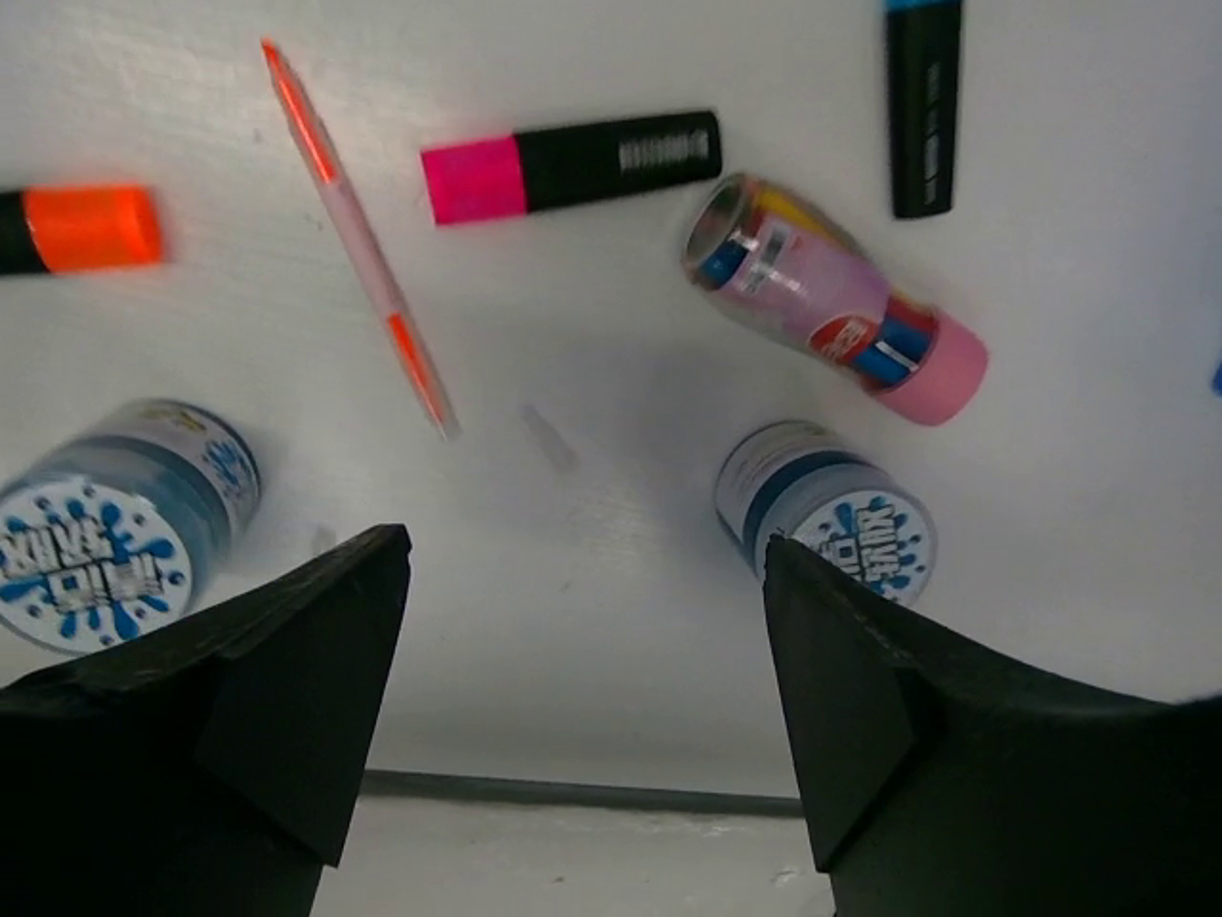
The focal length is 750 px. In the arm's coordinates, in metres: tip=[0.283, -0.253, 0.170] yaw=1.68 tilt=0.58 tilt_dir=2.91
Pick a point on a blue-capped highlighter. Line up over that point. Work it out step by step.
Blue-capped highlighter: at (923, 27)
Going straight down, the gripper lands at: (511, 376)
Error right in the picture ≈ 0.145 m
Error up in the picture ≈ 0.125 m
Picture right, in the arm's axes = (cos(yaw), sin(yaw)) = (cos(1.68), sin(1.68)) = (-0.109, 0.994)
Picture up, in the arm's axes = (-sin(yaw), cos(yaw)) = (-0.994, -0.109)
Move = error right · picture right + error up · picture up = 0.145 · (-0.109, 0.994) + 0.125 · (-0.994, -0.109) = (-0.140, 0.131) m
Goal = tip + move = (0.283, -0.253) + (-0.140, 0.131) = (0.143, -0.122) m
Distance to move = √((-0.140)² + 0.131²) = 0.192 m
Already lined up (within 0.02 m)? 0.192 ≥ 0.02, so no
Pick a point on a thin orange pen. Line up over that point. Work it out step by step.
Thin orange pen: at (346, 211)
Going straight down, the gripper lands at: (511, 376)
Error right in the picture ≈ -0.056 m
Error up in the picture ≈ 0.061 m
Picture right, in the arm's axes = (cos(yaw), sin(yaw)) = (cos(1.68), sin(1.68)) = (-0.109, 0.994)
Picture up, in the arm's axes = (-sin(yaw), cos(yaw)) = (-0.994, -0.109)
Move = error right · picture right + error up · picture up = -0.056 · (-0.109, 0.994) + 0.061 · (-0.994, -0.109) = (-0.055, -0.062) m
Goal = tip + move = (0.283, -0.253) + (-0.055, -0.062) = (0.228, -0.315) m
Distance to move = √((-0.055)² + (-0.062)²) = 0.083 m
Already lined up (within 0.02 m)? 0.083 ≥ 0.02, so no
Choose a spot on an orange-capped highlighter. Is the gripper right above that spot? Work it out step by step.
Orange-capped highlighter: at (58, 230)
Going straight down, the gripper lands at: (511, 376)
Error right in the picture ≈ -0.143 m
Error up in the picture ≈ 0.056 m
Picture right, in the arm's axes = (cos(yaw), sin(yaw)) = (cos(1.68), sin(1.68)) = (-0.109, 0.994)
Picture up, in the arm's axes = (-sin(yaw), cos(yaw)) = (-0.994, -0.109)
Move = error right · picture right + error up · picture up = -0.143 · (-0.109, 0.994) + 0.056 · (-0.994, -0.109) = (-0.040, -0.148) m
Goal = tip + move = (0.283, -0.253) + (-0.040, -0.148) = (0.243, -0.401) m
Distance to move = √((-0.040)² + (-0.148)²) = 0.153 m
Lined up (within 0.02 m)? 0.153 ≥ 0.02, so no
